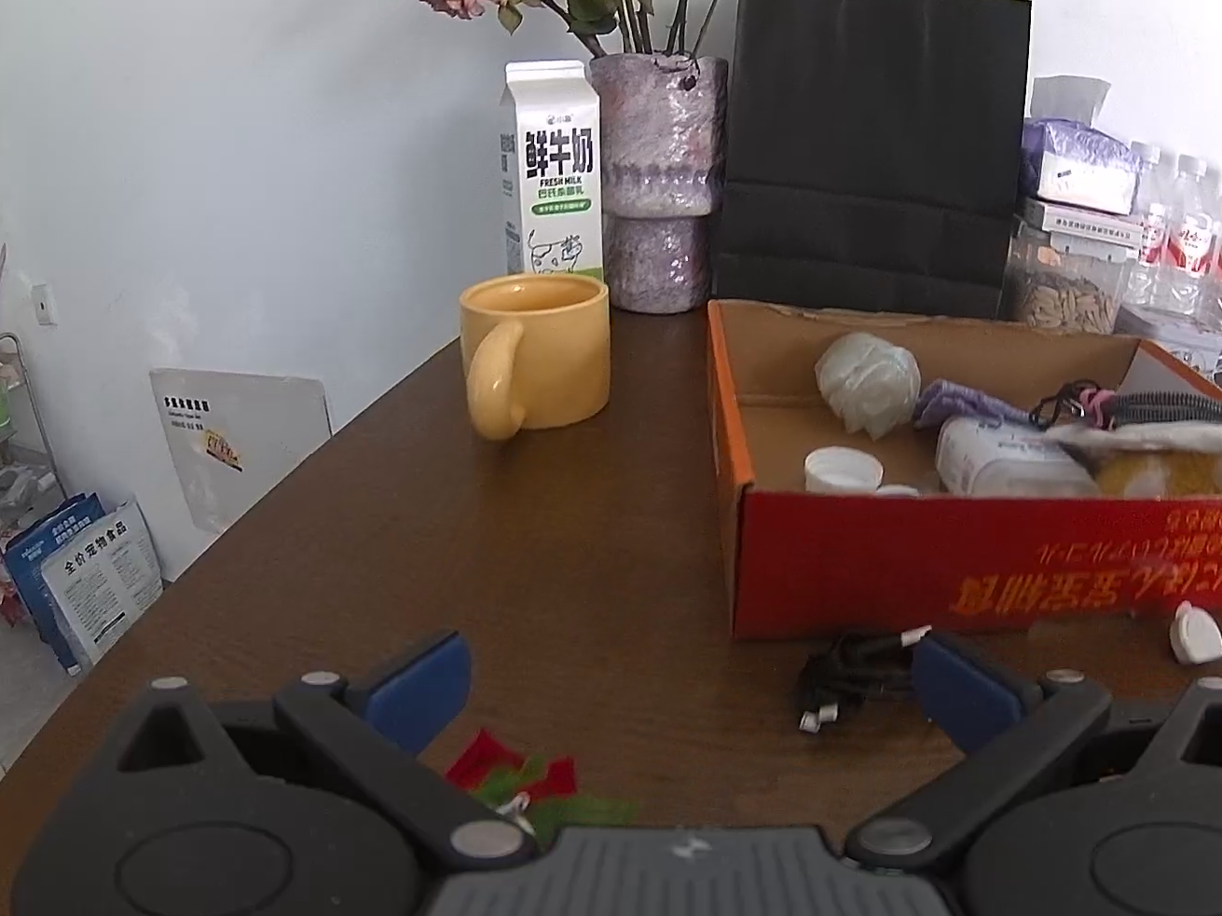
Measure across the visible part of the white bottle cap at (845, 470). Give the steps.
Actual size ≈ 4.2 cm
Opposite edges: (804, 470), (883, 470)
Size in pixels = 883 - 804 = 79 px
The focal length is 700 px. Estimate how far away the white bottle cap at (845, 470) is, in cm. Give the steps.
Depth = focal length × actual size / size in pixels = 700 × 4.2 / 79 = 37.2 cm
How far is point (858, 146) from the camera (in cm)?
53.2
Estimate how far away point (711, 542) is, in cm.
32.5
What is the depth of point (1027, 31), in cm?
44.0
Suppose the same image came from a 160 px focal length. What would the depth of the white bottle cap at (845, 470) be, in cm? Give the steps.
Depth = focal length × actual size / size in pixels = 160 × 4.2 / 79 = 8.5 cm
